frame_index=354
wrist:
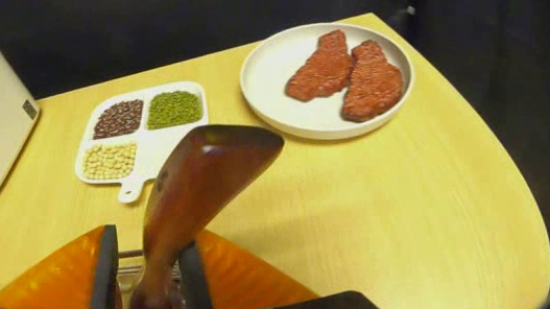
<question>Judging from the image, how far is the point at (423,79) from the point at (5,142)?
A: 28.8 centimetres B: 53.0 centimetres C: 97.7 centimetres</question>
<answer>B</answer>
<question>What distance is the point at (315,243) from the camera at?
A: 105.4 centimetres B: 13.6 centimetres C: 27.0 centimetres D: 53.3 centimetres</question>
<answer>C</answer>
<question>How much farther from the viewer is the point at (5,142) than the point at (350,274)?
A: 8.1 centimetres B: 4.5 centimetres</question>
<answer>A</answer>
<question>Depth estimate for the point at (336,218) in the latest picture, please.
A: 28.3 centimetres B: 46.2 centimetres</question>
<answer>A</answer>
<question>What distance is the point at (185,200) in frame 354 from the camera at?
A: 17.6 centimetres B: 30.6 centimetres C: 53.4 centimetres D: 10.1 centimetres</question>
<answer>D</answer>
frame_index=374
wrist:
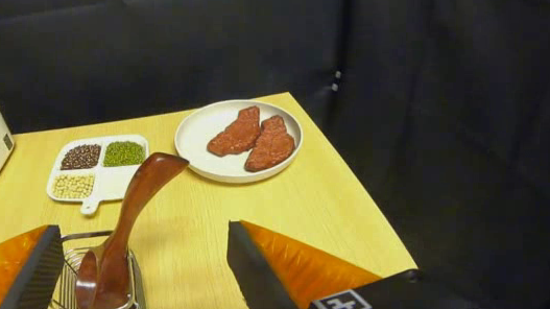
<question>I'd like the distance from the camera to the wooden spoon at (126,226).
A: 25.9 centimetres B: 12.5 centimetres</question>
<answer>A</answer>
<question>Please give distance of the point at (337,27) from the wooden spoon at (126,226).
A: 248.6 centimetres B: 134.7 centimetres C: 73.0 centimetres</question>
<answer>C</answer>
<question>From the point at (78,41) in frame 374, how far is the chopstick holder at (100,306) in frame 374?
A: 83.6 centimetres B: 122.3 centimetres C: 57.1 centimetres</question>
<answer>C</answer>
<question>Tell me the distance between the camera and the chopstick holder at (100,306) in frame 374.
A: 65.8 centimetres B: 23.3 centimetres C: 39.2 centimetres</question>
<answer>B</answer>
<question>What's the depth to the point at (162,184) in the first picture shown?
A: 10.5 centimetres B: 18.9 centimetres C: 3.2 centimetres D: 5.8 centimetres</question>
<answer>A</answer>
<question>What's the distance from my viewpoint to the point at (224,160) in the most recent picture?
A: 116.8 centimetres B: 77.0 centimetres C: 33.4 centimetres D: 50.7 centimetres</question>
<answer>D</answer>
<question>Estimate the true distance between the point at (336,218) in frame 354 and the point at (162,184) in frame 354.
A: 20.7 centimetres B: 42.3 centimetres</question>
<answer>A</answer>
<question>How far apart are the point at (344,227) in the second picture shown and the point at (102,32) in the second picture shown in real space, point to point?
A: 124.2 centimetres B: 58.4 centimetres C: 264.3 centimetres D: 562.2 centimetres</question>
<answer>B</answer>
